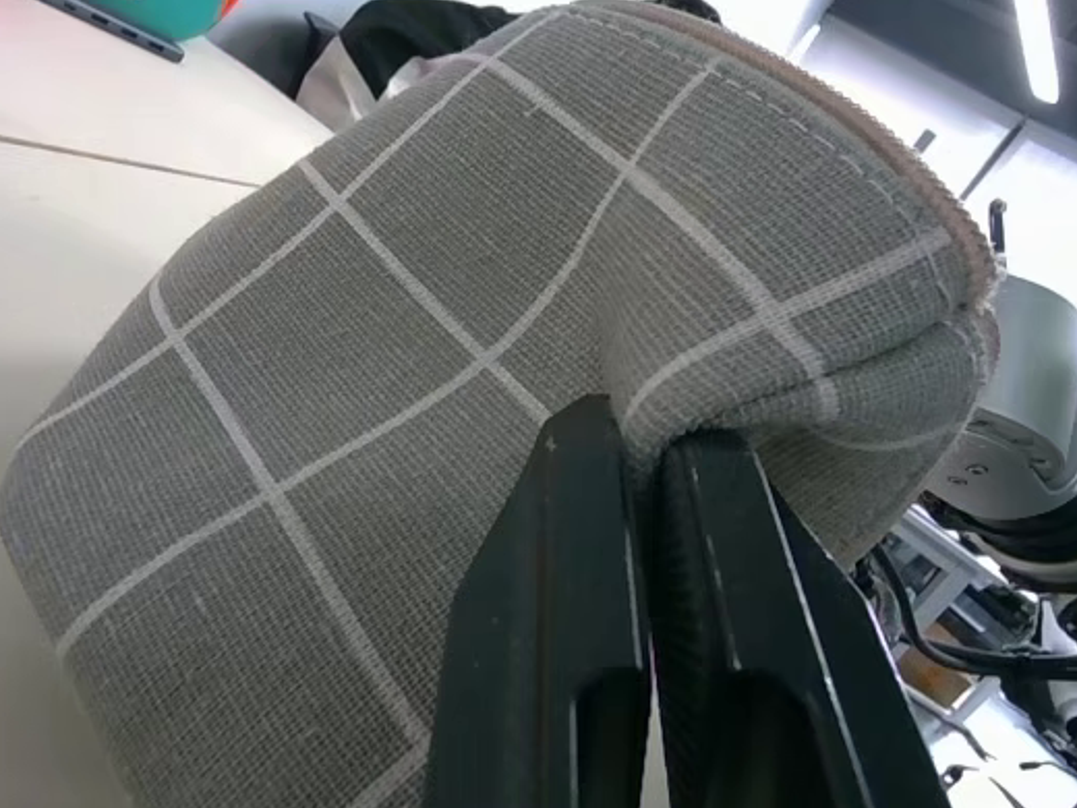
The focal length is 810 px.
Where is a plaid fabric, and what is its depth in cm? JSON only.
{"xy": [614, 204], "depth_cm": 11.1}
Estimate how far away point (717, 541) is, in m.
0.07
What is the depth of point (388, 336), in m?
0.12
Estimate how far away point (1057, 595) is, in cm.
30.8
